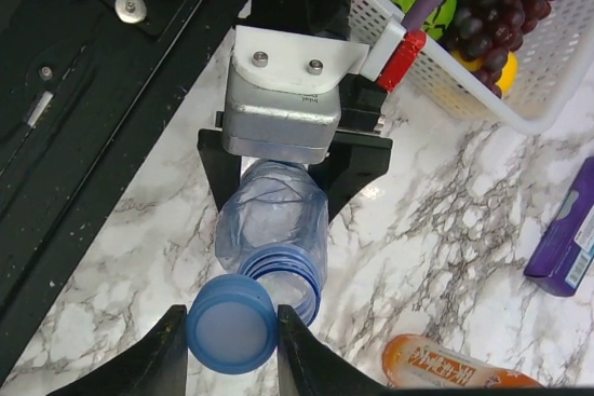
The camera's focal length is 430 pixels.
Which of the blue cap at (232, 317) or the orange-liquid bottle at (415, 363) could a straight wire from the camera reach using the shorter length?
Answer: the blue cap
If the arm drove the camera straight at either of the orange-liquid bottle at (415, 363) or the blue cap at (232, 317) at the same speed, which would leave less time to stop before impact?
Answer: the blue cap
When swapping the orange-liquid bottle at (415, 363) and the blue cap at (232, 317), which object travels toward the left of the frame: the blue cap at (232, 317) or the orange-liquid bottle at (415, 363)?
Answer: the orange-liquid bottle
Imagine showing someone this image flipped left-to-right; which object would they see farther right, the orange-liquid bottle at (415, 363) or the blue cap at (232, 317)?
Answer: the blue cap
